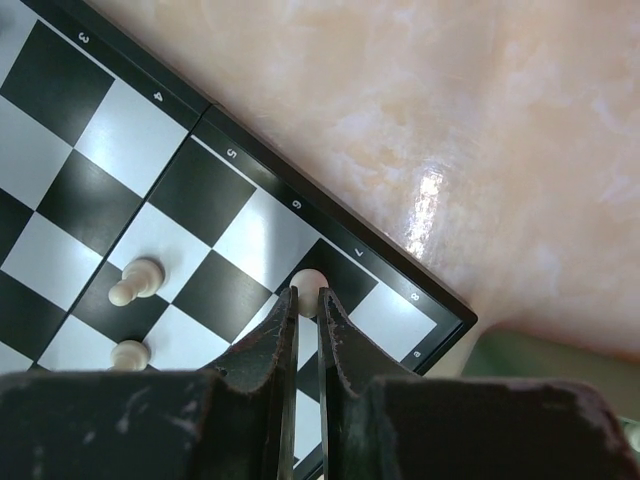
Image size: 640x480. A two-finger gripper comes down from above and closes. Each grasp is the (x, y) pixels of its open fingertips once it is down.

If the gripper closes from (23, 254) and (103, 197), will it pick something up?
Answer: No

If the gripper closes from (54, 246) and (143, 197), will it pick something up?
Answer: No

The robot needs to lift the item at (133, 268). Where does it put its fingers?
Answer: [[99, 304], [183, 257]]

